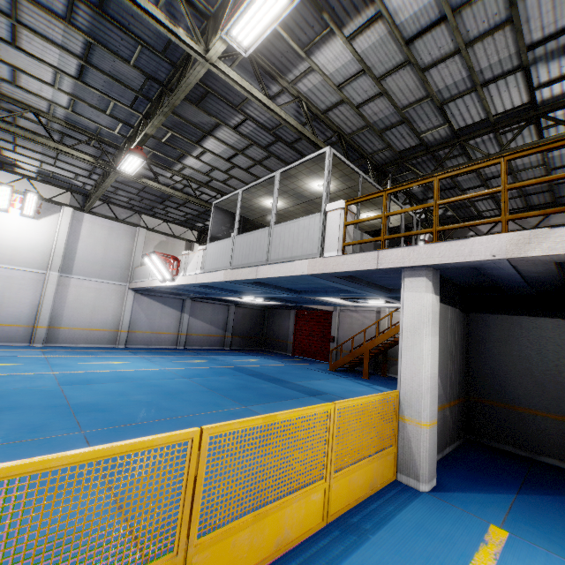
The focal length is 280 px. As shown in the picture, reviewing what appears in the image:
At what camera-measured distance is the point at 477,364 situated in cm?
757

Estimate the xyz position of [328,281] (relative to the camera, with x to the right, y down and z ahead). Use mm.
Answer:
(1284, -37, 7824)

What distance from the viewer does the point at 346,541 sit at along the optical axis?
3396 mm

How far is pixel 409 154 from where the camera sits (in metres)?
10.5

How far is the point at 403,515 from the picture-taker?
158 inches

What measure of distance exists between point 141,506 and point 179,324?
1828 centimetres

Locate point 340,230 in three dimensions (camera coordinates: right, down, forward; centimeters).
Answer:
(137, -122, 668)

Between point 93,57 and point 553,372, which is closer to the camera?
point 553,372

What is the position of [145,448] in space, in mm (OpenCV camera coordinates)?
(-1085, 1308, 2232)

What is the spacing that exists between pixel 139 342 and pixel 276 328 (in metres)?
11.1

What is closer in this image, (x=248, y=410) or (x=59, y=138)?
(x=248, y=410)

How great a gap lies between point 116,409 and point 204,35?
9.28m

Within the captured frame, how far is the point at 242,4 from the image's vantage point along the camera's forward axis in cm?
473

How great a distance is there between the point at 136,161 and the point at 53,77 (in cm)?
299

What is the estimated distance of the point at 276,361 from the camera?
18.9m

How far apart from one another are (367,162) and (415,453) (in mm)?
9707

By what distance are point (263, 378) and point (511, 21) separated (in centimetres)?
1320

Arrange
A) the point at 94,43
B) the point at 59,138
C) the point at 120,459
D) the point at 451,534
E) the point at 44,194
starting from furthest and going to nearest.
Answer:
the point at 44,194
the point at 59,138
the point at 94,43
the point at 120,459
the point at 451,534

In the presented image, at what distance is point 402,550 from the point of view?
3.34 m

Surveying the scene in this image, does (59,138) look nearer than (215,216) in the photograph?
Yes

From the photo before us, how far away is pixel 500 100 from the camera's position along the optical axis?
308 inches

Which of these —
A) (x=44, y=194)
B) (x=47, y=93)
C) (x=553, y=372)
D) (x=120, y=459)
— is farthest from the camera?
(x=44, y=194)

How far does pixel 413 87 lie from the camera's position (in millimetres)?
7695
